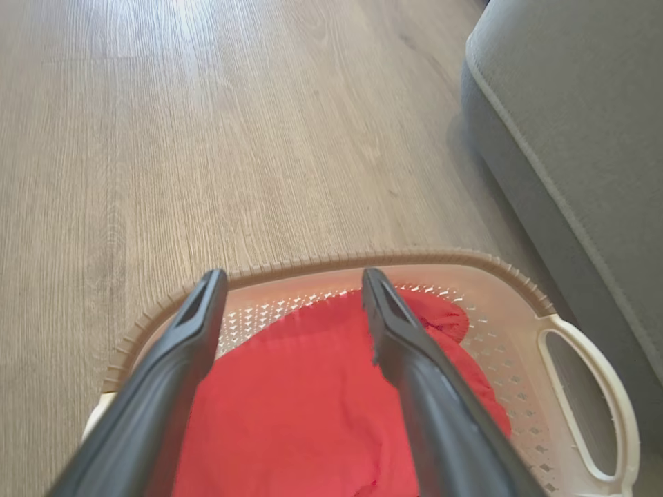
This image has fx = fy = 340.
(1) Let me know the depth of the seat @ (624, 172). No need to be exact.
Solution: 29 centimeters
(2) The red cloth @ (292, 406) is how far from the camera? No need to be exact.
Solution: 23 centimeters
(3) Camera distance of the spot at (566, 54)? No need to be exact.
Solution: 31 centimeters
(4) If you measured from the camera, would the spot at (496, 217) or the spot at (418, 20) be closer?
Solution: the spot at (496, 217)
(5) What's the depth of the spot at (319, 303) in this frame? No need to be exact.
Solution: 25 centimeters
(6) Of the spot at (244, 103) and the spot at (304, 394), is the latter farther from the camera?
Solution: no
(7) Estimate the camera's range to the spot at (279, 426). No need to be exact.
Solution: 22 centimeters
